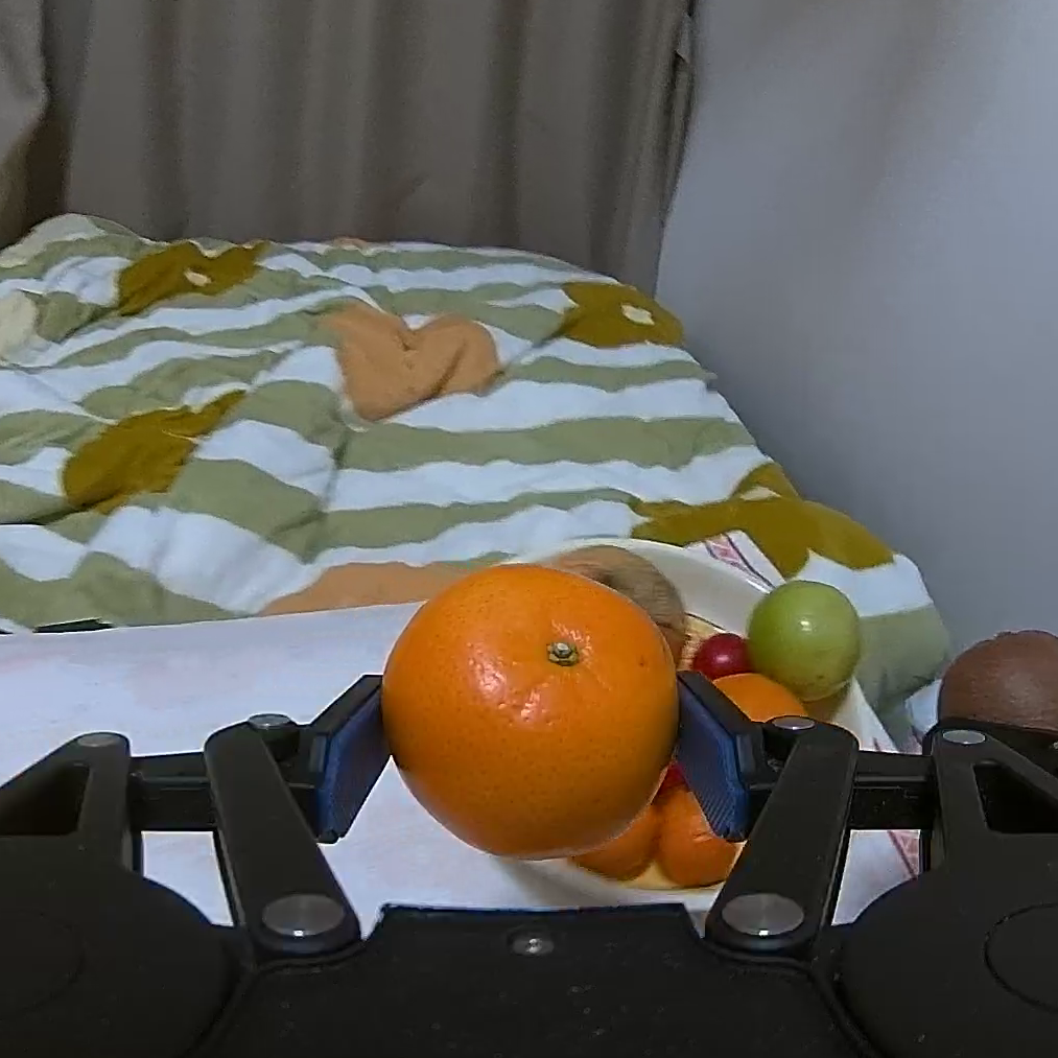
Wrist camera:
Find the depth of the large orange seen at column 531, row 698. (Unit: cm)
Around 12.3 cm

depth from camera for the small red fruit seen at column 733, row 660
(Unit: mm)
Around 350 mm

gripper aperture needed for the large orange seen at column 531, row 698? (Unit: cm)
Around 5.1 cm

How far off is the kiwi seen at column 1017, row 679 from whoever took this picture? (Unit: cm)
Around 17.1 cm

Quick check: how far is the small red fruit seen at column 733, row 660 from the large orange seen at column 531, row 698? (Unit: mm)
Around 248 mm

